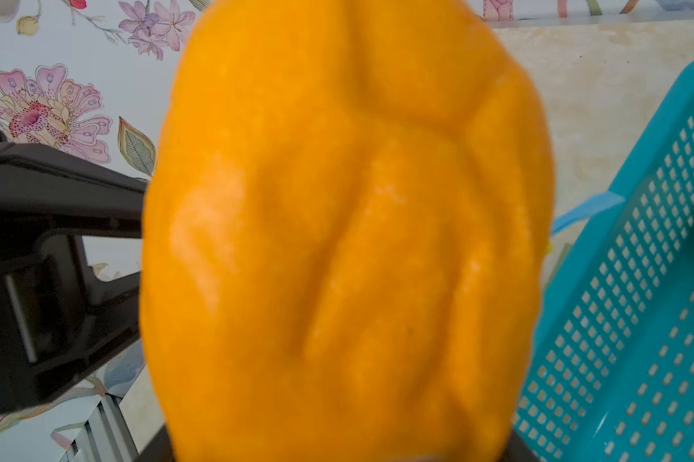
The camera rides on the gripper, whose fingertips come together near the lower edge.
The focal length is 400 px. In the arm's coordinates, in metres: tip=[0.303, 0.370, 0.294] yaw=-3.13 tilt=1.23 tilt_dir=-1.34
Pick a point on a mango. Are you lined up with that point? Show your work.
Mango: at (345, 231)
Where the gripper would land if lowered straight down: (349, 431)
Error right in the picture: about 0.030 m
Error up in the picture: about 0.012 m
Picture right, in the arm's axes = (cos(yaw), sin(yaw)) = (cos(-3.13), sin(-3.13)) = (-1.000, -0.012)
Picture up, in the arm's axes = (-sin(yaw), cos(yaw)) = (0.012, -1.000)
Move = error right * picture right + error up * picture up = 0.030 * (-1.000, -0.012) + 0.012 * (0.012, -1.000) = (-0.030, -0.012) m
Goal = tip + move = (0.303, 0.370) + (-0.030, -0.012) = (0.273, 0.358) m
Length of the move = sqrt((-0.030)^2 + (-0.012)^2) = 0.032 m
Lined up (within 0.02 m)? 0.032 >= 0.02, so no
